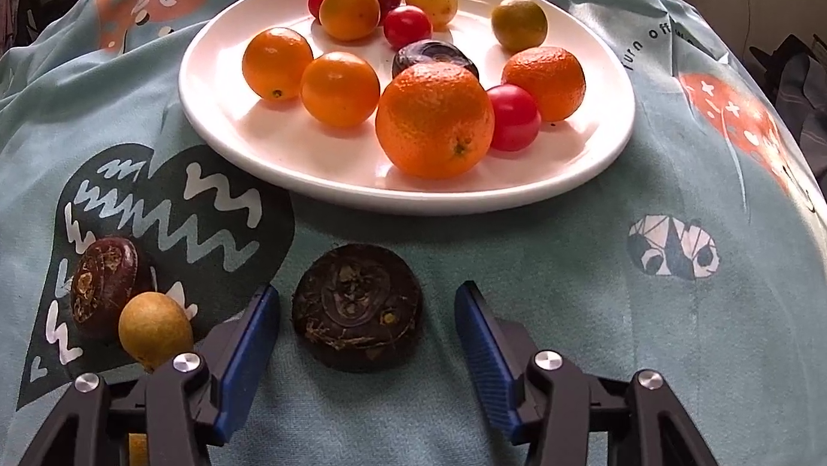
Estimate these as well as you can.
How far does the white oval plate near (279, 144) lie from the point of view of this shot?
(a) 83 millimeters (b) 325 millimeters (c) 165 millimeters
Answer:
(c) 165 millimeters
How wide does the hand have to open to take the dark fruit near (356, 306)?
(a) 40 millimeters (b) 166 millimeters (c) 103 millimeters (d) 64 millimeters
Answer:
(a) 40 millimeters
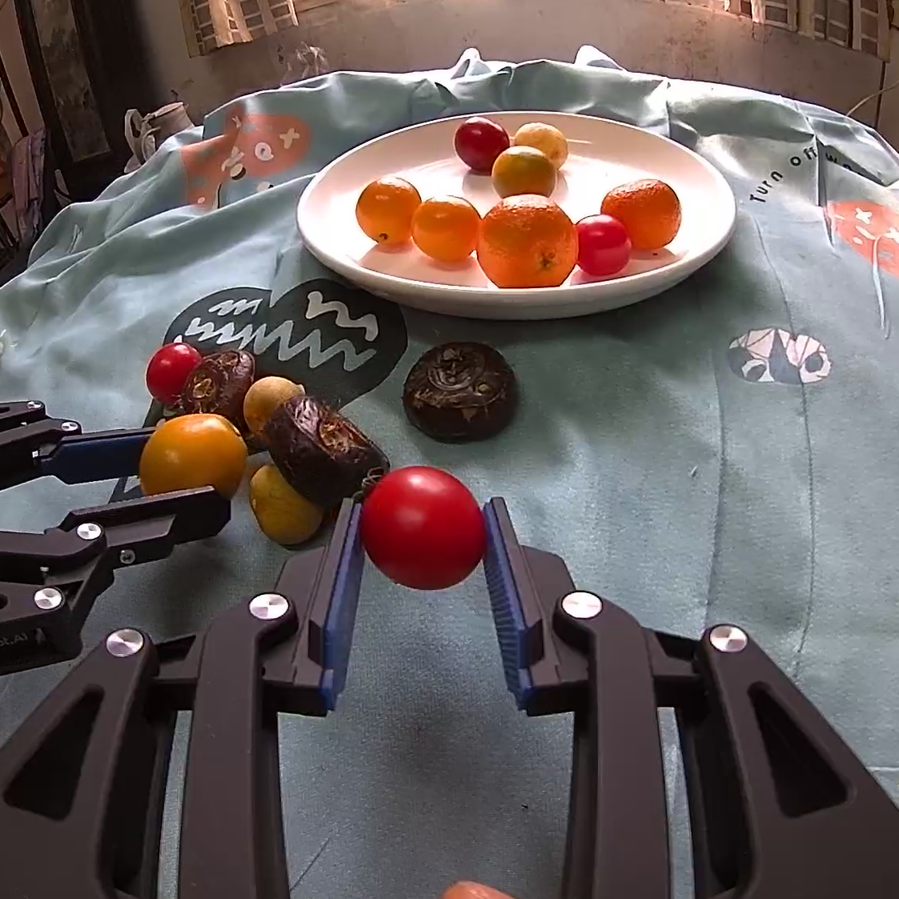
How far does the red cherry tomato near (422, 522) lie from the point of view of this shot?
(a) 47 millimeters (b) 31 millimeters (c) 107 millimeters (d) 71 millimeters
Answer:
(c) 107 millimeters
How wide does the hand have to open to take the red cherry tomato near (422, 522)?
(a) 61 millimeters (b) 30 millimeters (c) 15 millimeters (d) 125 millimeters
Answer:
(b) 30 millimeters
